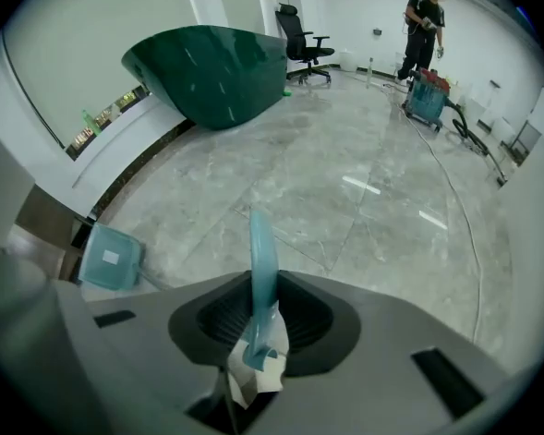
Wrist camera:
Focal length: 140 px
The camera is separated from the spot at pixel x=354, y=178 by 51.5 centimeters.
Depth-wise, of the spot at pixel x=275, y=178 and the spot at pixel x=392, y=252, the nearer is the spot at pixel x=392, y=252.
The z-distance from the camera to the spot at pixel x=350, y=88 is 117.8 centimeters.
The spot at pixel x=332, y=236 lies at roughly 42.2 centimeters from the camera.
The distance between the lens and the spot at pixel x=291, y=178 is 55.6 centimeters.
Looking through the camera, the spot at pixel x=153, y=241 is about 50.7 centimeters away.
